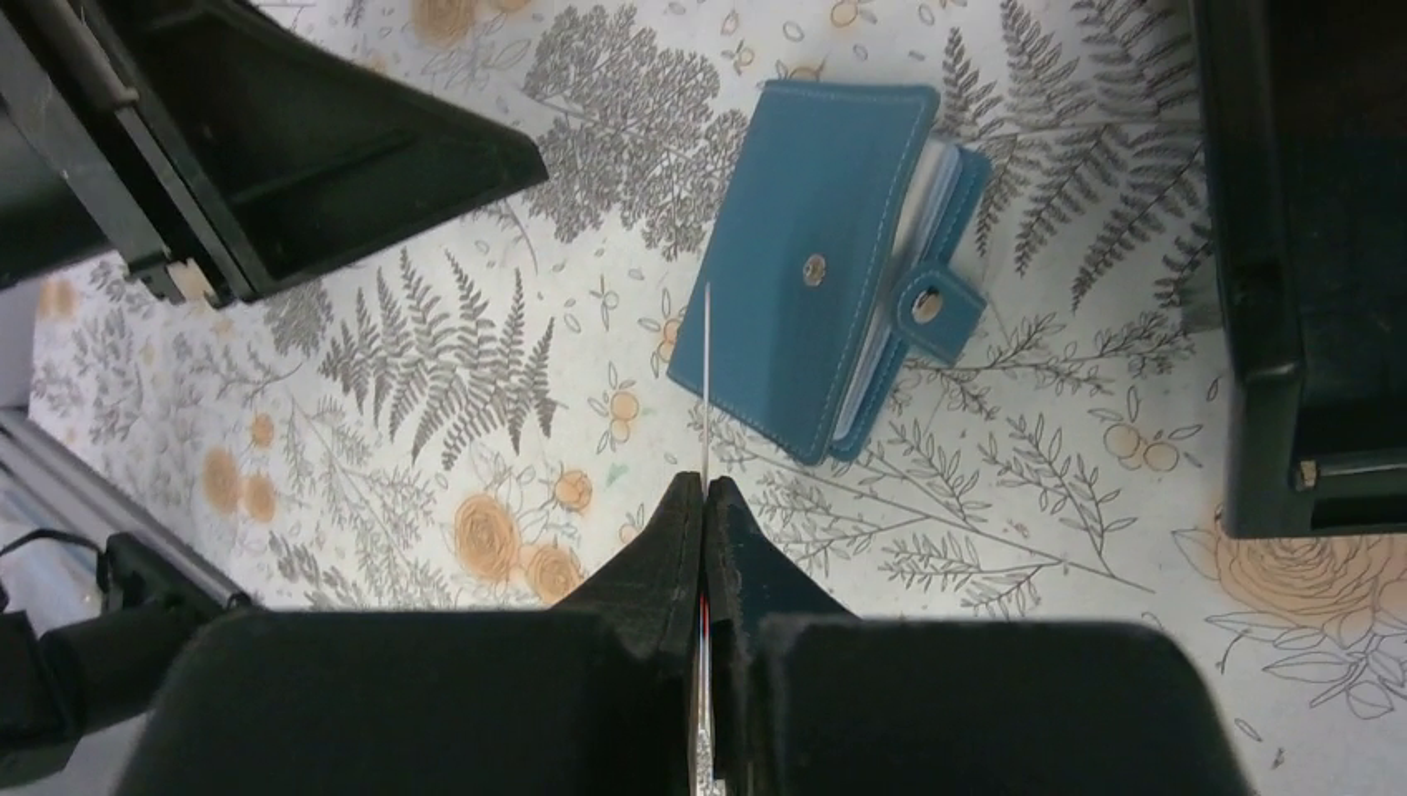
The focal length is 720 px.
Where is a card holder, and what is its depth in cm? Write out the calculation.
Position in the image: (837, 291)
Opposite edges: (784, 449), (911, 86)
Span in pixels = sqrt((911 - 784)^2 + (449 - 86)^2) = 385 px
Physical span ≈ 10.0 cm
Distance from the camera = focal length * physical span / span in pixels = 720 * 10.0 / 385 = 18.7 cm
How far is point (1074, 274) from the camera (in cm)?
20.5
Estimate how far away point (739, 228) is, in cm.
22.2
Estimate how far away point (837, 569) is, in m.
0.245
